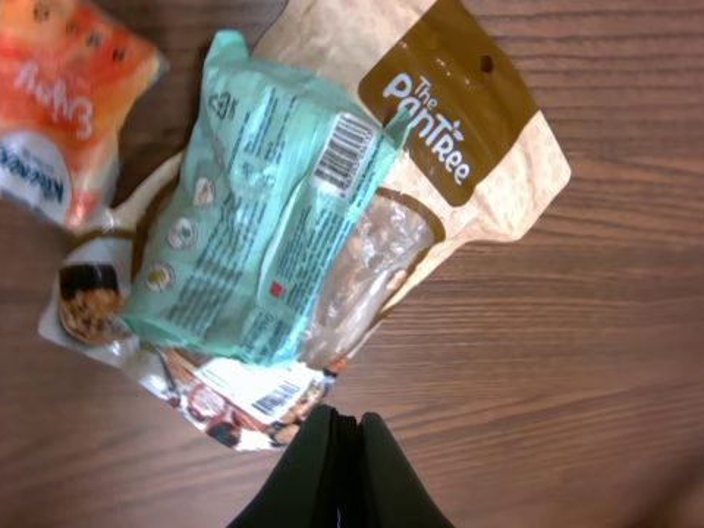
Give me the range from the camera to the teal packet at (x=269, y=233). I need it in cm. Maybe 17.9 cm.
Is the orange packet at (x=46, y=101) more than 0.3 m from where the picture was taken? nope
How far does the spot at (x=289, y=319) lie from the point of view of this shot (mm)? About 181 mm.
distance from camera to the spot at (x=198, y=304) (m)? About 0.183 m from the camera.
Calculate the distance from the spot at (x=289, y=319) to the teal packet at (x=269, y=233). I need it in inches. The distance is about 1.3 in.
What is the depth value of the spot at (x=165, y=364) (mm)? About 217 mm from the camera.
